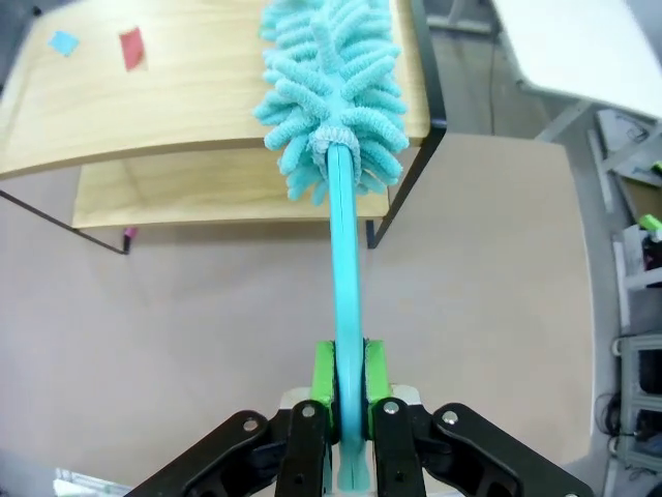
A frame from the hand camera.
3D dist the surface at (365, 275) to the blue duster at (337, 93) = 43.3cm
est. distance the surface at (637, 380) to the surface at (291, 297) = 167.8cm
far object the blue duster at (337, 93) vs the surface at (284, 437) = the blue duster at (337, 93)
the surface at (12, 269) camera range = 53.0cm
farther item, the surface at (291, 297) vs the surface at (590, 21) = the surface at (590, 21)
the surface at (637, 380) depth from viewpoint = 124.7cm
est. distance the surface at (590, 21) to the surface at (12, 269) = 152.2cm
